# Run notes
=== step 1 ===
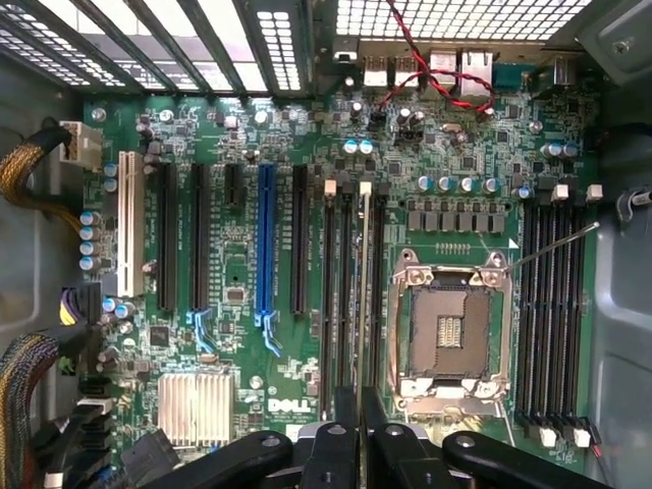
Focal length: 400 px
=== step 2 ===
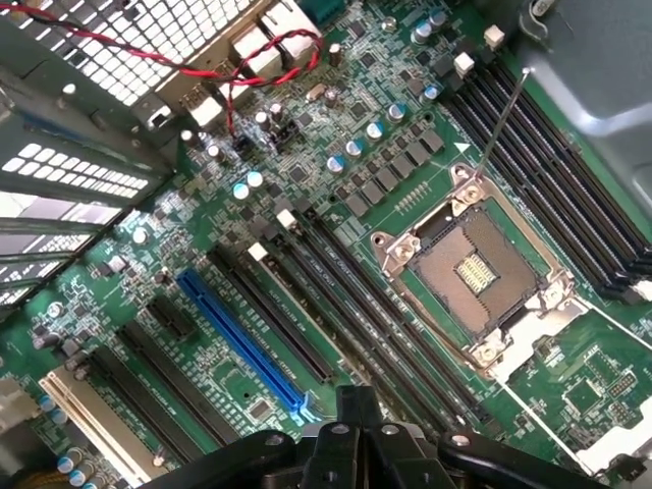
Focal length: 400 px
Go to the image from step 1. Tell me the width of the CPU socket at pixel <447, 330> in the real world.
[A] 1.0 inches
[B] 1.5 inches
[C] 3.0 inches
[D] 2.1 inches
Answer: [C] 3.0 inches
